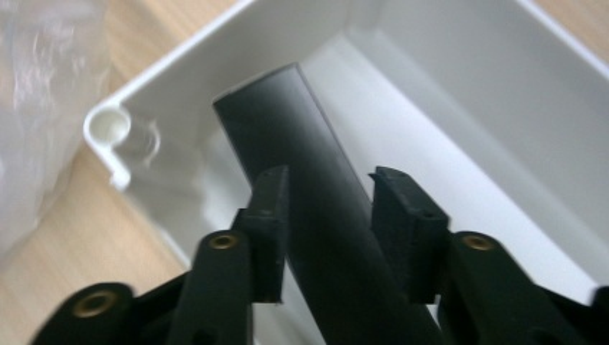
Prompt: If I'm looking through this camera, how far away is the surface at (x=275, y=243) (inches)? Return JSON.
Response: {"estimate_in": 3.0}

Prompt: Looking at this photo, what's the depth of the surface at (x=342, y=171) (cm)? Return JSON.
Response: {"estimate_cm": 15.3}

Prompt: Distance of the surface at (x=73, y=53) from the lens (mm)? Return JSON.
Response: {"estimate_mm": 218}

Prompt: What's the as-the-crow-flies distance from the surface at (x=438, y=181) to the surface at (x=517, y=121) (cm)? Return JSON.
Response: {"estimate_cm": 5.8}

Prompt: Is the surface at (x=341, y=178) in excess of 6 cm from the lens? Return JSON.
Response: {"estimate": true}

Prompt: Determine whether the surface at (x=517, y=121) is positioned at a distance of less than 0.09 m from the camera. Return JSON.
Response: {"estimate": false}

